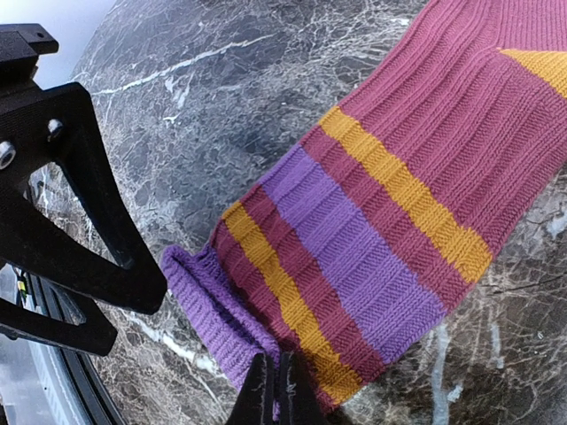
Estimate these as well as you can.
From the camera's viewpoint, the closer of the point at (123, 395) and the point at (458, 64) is the point at (458, 64).
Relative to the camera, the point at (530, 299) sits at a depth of 6.2 cm.
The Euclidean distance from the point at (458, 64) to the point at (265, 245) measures 9.5 cm.
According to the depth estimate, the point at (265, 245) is 10.8 cm from the camera.
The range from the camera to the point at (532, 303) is 6.2 cm.
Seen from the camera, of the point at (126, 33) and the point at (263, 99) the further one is the point at (126, 33).
